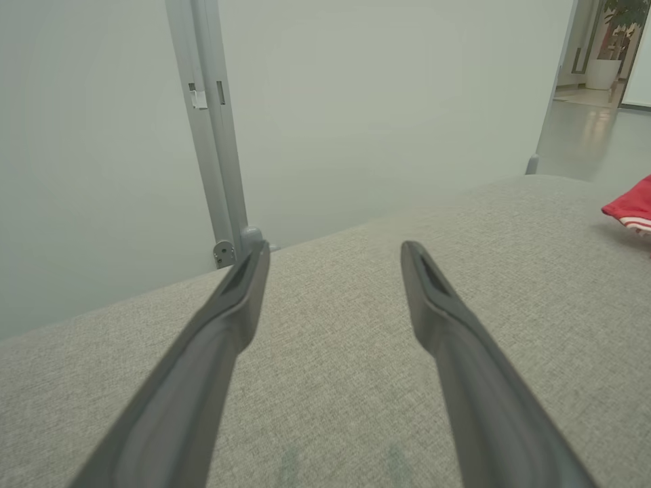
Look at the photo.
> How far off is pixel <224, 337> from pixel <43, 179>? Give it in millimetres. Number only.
515
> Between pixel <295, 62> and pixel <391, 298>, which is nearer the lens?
pixel <391, 298>
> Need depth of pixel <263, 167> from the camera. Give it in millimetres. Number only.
606
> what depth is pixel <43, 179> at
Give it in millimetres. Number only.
432
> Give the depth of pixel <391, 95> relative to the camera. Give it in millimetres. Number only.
678
